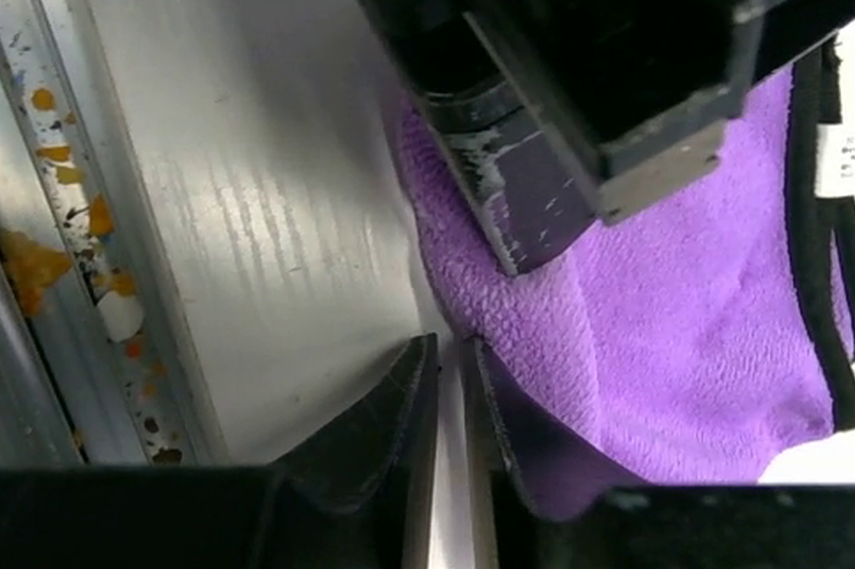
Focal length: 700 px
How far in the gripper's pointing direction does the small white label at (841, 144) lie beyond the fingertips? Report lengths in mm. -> Roughly 64 mm ahead of the tips.
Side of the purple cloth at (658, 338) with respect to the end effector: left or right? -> My answer: right.
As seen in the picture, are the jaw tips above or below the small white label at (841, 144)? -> In the picture, the jaw tips are below the small white label at (841, 144).
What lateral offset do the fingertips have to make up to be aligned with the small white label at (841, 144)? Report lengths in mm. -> From here, 106 mm right.
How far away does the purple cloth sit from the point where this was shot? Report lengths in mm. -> I'd say 172 mm.
